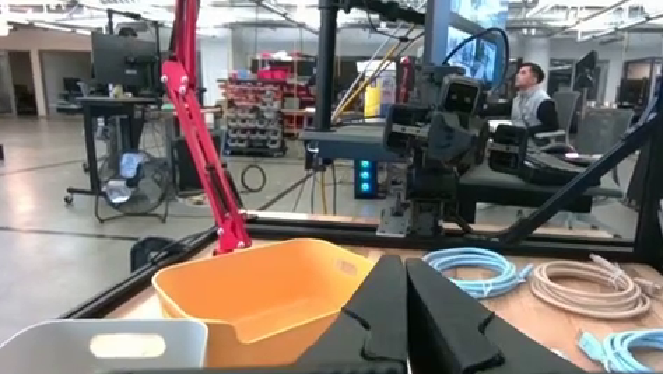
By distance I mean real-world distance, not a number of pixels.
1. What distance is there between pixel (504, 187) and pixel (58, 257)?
~2.6 meters.
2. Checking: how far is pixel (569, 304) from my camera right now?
~0.5 meters.
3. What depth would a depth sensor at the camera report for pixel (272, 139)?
~4.6 meters.
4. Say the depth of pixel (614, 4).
~3.9 meters.
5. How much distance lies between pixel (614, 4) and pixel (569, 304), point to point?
~4.5 meters.
